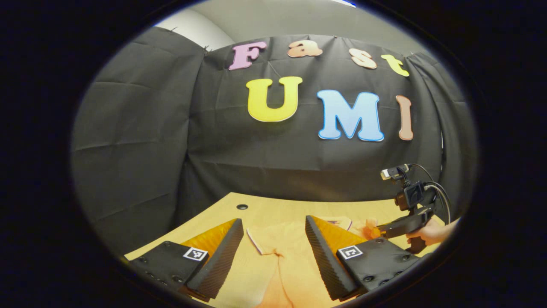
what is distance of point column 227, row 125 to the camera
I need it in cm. Approx. 85.4 cm.
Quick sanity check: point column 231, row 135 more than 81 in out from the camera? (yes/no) No.
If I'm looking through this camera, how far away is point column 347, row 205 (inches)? Approx. 24.9 in.
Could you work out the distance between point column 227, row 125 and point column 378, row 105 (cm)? Approx. 100.8 cm.
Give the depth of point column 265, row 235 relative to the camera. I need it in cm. Approx. 42.1 cm.
